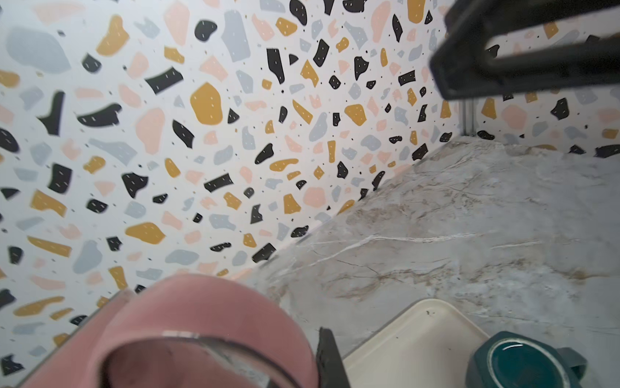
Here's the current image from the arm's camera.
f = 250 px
which one closer to camera, point (571,228) or point (52,309)? Answer: Point (571,228) is the nearer one.
Which is further into the scene, point (338,282) or point (542,4)? Answer: Point (338,282) is further away.
How far is point (41,101) to point (542,4) in cm? Answer: roughly 55.4 centimeters
More than 19 centimeters between the camera and point (130,113)? Answer: Yep.
